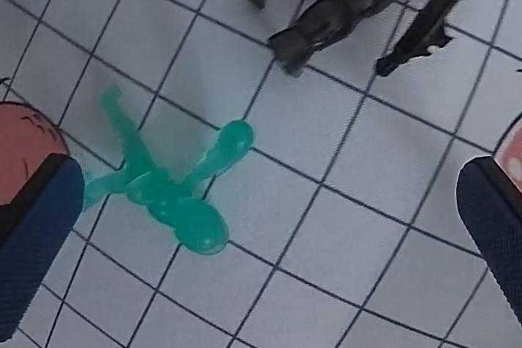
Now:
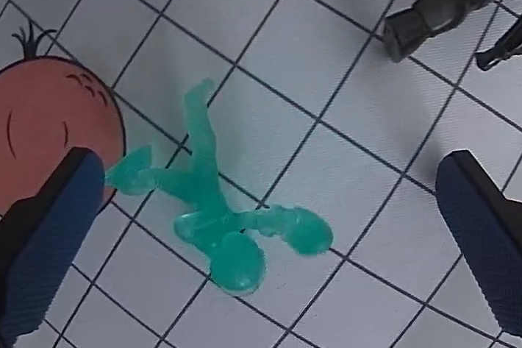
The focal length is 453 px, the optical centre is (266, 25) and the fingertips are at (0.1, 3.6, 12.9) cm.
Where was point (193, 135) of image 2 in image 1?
[129, 161]
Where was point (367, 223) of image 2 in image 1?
[290, 235]
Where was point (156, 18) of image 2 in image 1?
[88, 59]
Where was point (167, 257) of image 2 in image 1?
[120, 274]
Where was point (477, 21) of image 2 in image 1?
[380, 26]
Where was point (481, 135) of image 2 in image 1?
[399, 139]
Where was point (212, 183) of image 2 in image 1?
[148, 205]
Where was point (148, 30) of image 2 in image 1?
[82, 70]
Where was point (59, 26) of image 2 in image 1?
[12, 74]
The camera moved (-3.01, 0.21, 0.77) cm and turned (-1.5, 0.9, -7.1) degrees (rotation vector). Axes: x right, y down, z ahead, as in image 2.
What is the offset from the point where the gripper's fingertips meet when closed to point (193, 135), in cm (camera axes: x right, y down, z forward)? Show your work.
In image 1: (129, 161)
Lens distortion: too large to triangulate
Estimated depth ≈ 13.0 cm
Right of the camera = (x - centre x) * depth / focal length = (193 - 266) * 13.0 / 453 = -2.1 cm
Down from the camera = (y - centre y) * depth / focal length = (135 - 25) * 13.0 / 453 = 3.2 cm
Offset = (right, down, depth) - fingertips = (-2.1, 3.2, 13.0) - (0.1, 3.6, 12.9) = (-2.2, -0.4, 0.1) cm
Would the fingertips close on that exact spot? maybe
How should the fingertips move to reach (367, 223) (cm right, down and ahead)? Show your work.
In image 1: (290, 235)
Lens distortion: large, but it has little effect on this depth
With the camera's turn undone = (290, 235) rotated by (1.5, -0.9, 7.1) degrees = (258, 222)
Disparity in x = 258 - 367 = -109 px
Pixels from centre = 258 - 266 = -8 px
Depth = (focal length * move right - pixels from centre * move ahead) / disparity = (453 * (-3.01) - (-8) * 0.77) / (-109) = (-1363.53 - (-6.16)) / (-109) = -1357.37 / (-109) = 12.5 cm
Right of the camera ≈ 3.0 cm
Down from the camera ≈ 5.9 cm
Offset = (right, down, depth) - fingertips = (3.0, 5.9, 12.5) - (0.1, 3.6, 12.9) = (2.9, 2.3, -0.4) cm
Would the fingertips close on that exact spot? no
